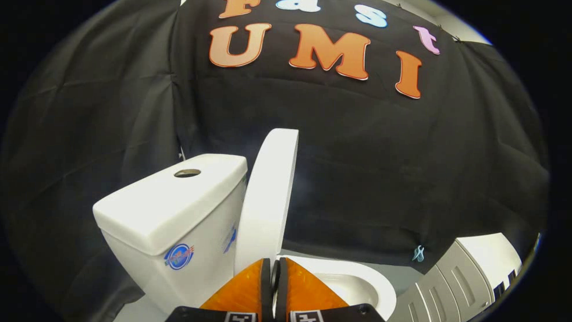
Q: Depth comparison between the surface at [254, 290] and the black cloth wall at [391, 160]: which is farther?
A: The black cloth wall at [391, 160]
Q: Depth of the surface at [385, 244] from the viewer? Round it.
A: 109cm
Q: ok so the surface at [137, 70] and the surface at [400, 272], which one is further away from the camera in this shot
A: The surface at [400, 272]
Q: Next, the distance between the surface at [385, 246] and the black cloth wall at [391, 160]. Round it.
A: 71cm
